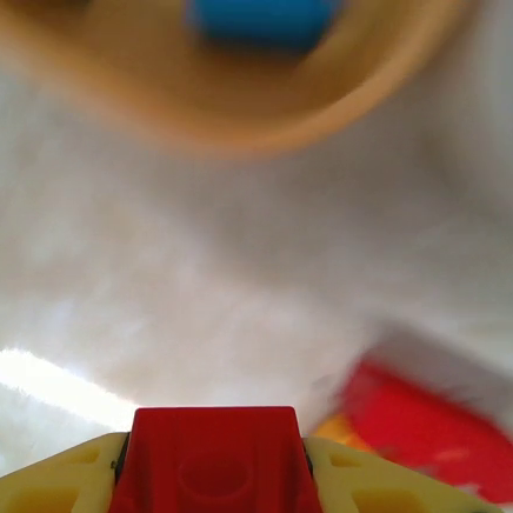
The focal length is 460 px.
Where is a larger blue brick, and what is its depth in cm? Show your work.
Location: (273, 24)
Edge pixels: (194, 26), (328, 26)
Size in the image = 328 - 194 = 134 px
Physical size ≈ 4.1 cm
Distance = focal length · physical size / size in the image = 460 · 4.1 / 134 = 14.1 cm
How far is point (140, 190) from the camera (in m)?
0.18
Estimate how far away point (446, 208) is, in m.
0.17
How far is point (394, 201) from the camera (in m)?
0.17
